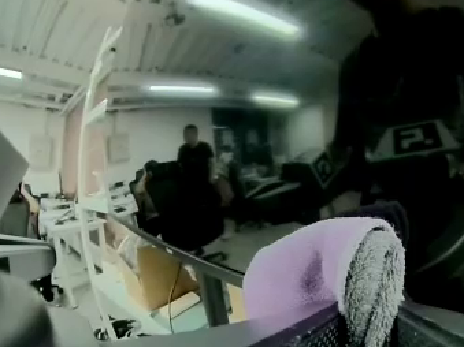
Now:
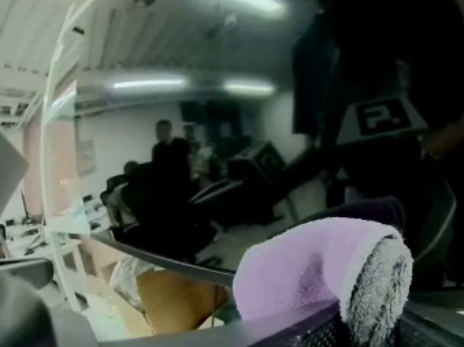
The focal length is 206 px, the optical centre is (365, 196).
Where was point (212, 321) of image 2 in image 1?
[195, 298]
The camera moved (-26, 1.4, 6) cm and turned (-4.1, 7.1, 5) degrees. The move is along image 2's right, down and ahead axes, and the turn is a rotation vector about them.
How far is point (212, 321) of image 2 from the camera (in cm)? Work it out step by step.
Same point in image 1: (195, 298)
Lens distortion: too large to triangulate
Estimated depth ~ 56.3 cm
